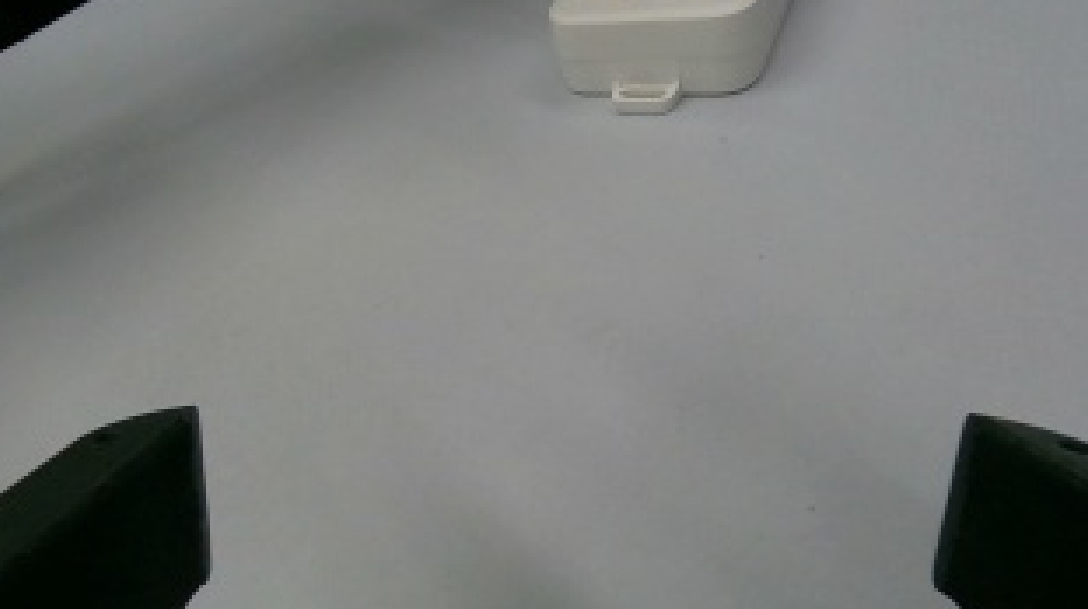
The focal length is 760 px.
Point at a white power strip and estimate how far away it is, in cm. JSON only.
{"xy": [666, 19], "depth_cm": 23.4}
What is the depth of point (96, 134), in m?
0.380
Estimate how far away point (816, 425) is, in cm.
16.7
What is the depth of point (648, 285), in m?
0.207
